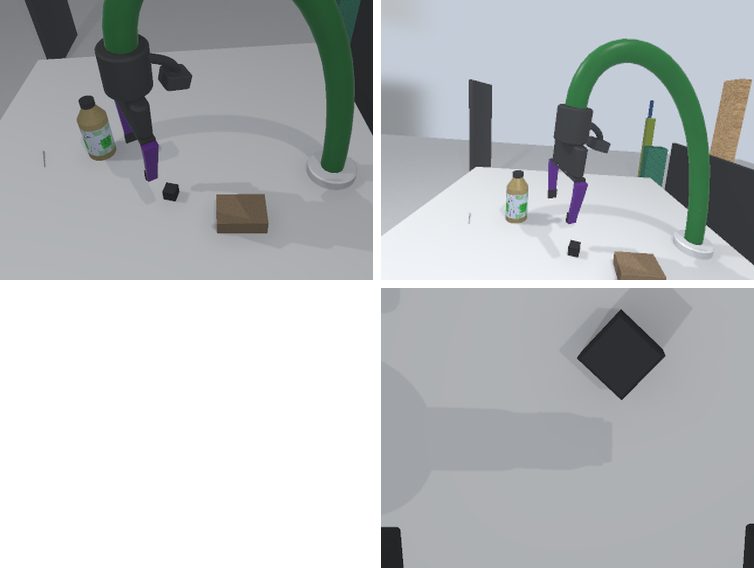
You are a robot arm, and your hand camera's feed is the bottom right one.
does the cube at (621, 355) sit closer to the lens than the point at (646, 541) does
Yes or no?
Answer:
Yes.
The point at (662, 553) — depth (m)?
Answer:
About 0.263 m.
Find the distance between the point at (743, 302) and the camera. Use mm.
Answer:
About 231 mm.
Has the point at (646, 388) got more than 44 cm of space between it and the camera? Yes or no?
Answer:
No.
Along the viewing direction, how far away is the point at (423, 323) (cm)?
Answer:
About 24.8 cm.
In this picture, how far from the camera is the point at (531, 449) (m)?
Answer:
About 0.257 m.
